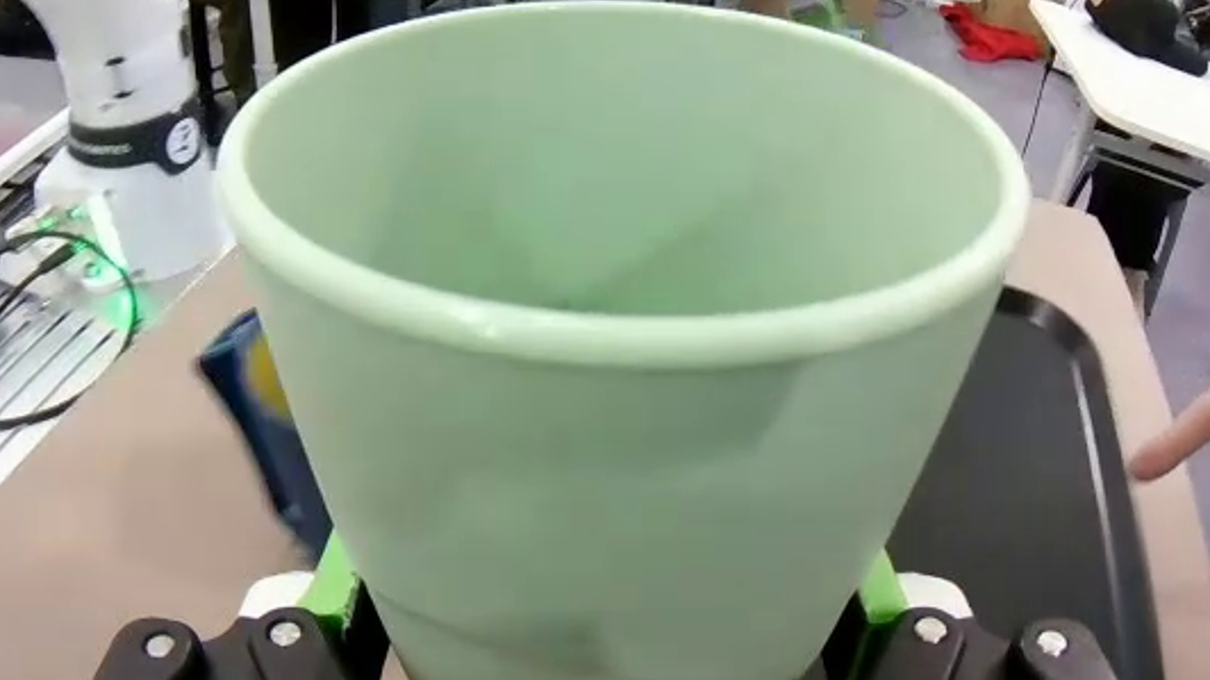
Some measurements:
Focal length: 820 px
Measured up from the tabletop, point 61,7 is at 12.5 centimeters.
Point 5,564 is 0.0 centimeters above the tabletop.
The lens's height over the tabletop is 29.6 centimeters.
